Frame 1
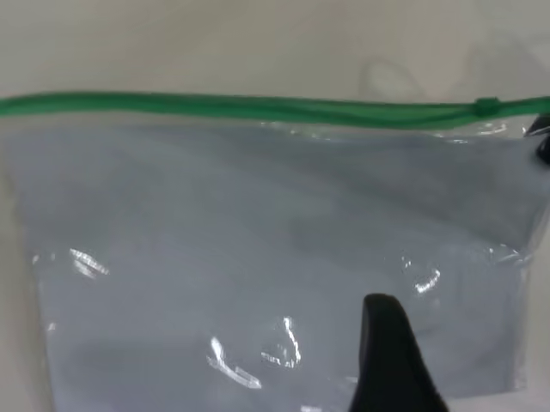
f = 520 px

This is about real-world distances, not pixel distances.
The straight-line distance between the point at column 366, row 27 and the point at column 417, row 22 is 4.3cm.
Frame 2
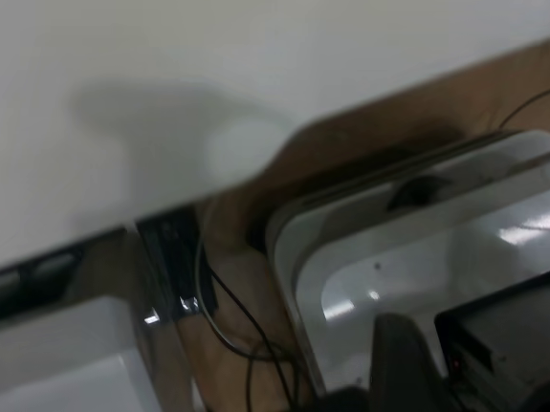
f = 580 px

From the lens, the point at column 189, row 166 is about 40.3cm away.
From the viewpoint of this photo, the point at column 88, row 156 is 38.9cm away.
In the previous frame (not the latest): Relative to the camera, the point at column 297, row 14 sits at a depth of 38.6cm.
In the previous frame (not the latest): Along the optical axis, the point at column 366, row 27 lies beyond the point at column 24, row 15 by 5.4cm.
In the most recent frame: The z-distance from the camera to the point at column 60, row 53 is 37.3cm.
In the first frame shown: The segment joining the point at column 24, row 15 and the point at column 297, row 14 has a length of 18.3cm.
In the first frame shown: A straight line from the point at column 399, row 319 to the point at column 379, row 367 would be 2.3cm long.
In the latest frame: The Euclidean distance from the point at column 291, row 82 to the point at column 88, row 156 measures 14.5cm.
